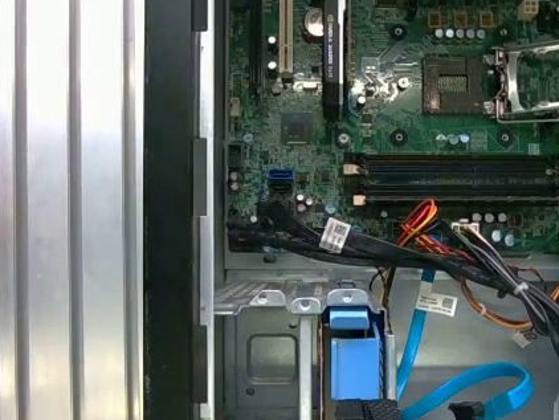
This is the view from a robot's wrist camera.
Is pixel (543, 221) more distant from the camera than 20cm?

yes

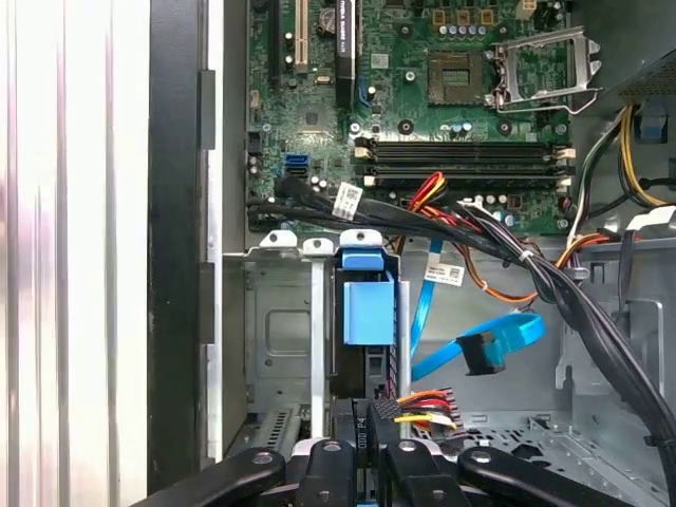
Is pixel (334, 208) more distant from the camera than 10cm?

yes

